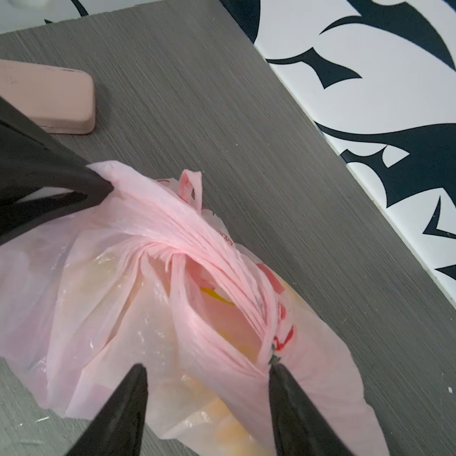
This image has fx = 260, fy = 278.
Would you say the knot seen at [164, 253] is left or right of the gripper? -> Left.
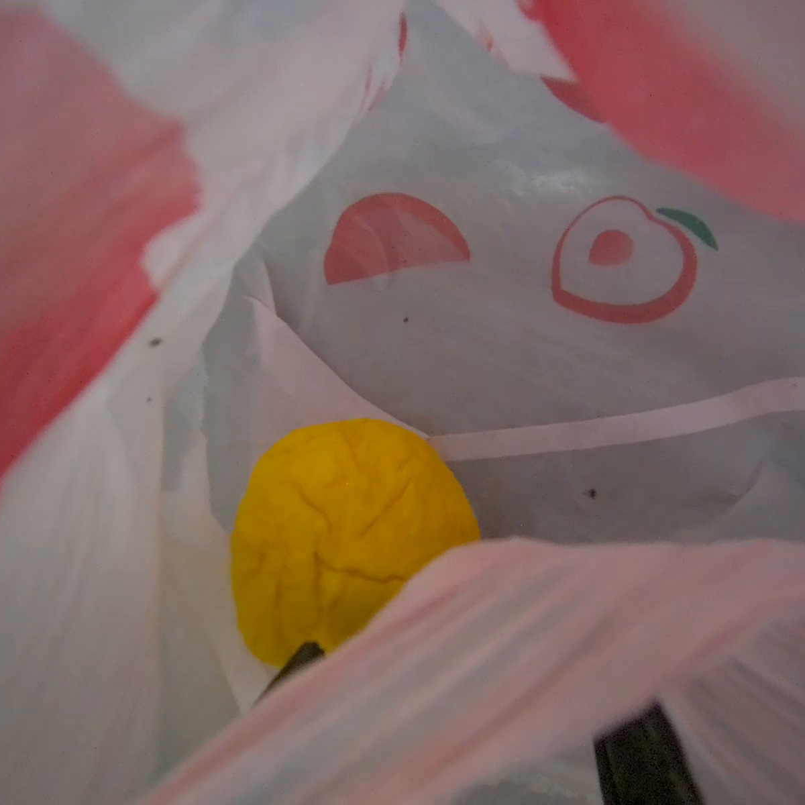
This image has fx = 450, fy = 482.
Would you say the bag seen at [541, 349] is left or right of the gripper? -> Right.
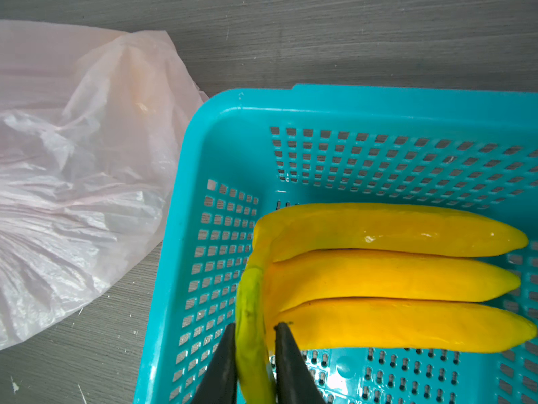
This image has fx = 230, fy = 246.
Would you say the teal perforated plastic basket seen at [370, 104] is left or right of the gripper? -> Right.
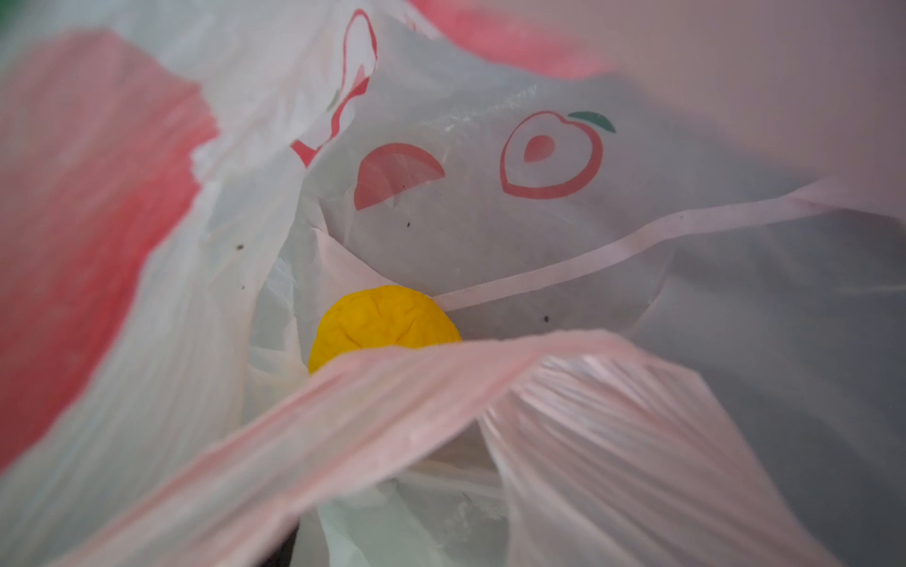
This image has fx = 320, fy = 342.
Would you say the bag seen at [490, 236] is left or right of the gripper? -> Right.
